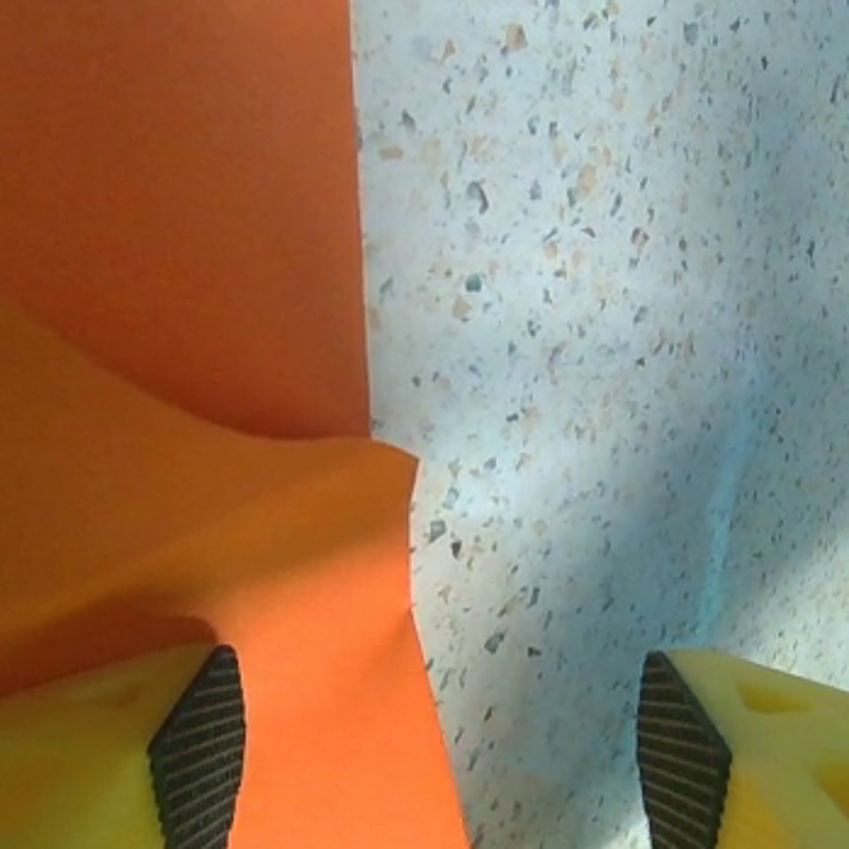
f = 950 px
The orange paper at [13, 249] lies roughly 5.7 centimetres from the fingertips.
